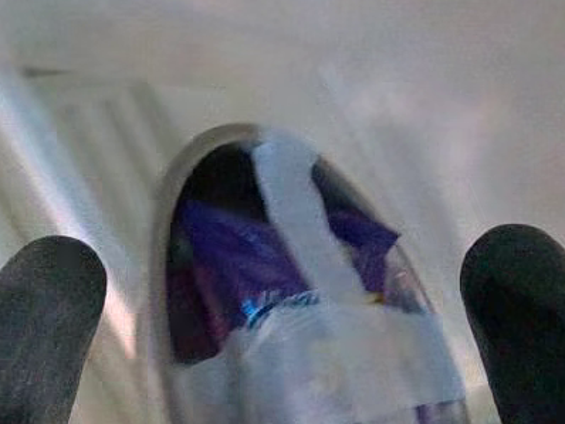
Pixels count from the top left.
the spot at pixel <402, 141> z distance from camera: 33.8 cm.
closest between the spot at pixel <202, 214> and the spot at pixel <328, 3>: The spot at pixel <202, 214>.
distance camera to the spot at pixel <149, 278>: 13.1 cm.
Euclidean the spot at pixel <395, 169>–the spot at pixel <149, 278>: 23.6 cm.
measured distance the spot at pixel <396, 417> to the spot at pixel <202, 214>: 7.1 cm.
